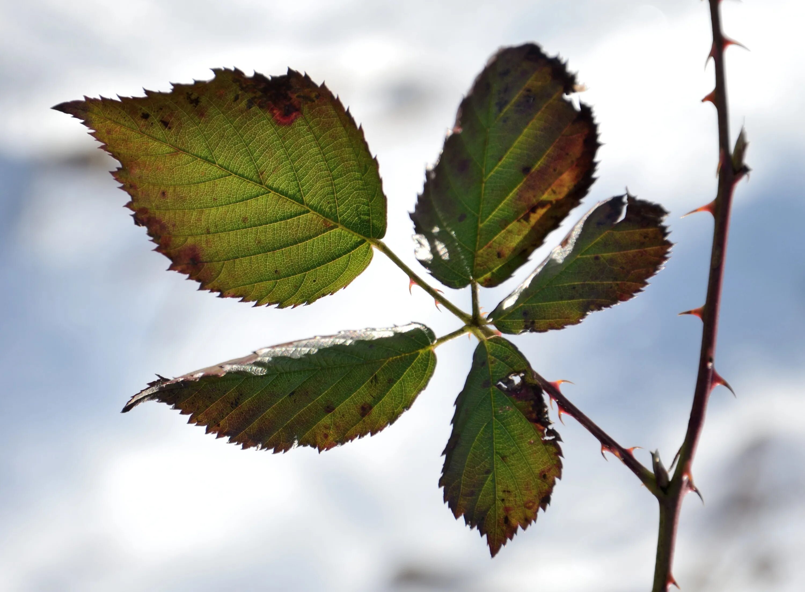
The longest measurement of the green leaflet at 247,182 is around 6 centimeters.
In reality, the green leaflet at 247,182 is 4 centimeters wide.
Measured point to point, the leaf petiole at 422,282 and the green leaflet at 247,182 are 4 centimeters apart.
